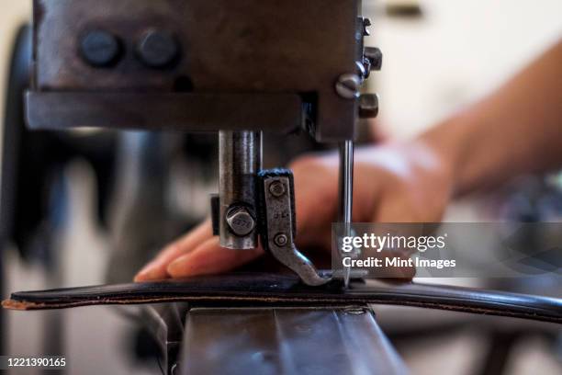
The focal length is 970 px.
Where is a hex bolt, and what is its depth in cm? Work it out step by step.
Location: (100, 48)
Opposite edges: (80, 43), (120, 53)
Size in the image = √((120 - 80)² + (53 - 43)²) = 41 px
Physical size ≈ 1.6 cm
Depth = focal length · physical size / size in the image = 970 · 1.6 / 41 = 37.9 cm
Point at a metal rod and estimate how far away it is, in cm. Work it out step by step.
Location: (346, 192)
Opposite edges: (346, 141), (346, 286)
Size in the image = 286 - 141 = 145 px
Physical size ≈ 6.6 cm
Depth = focal length · physical size / size in the image = 970 · 6.6 / 145 = 44.2 cm
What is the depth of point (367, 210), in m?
0.573
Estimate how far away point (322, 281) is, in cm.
43.6
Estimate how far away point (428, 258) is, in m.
0.468
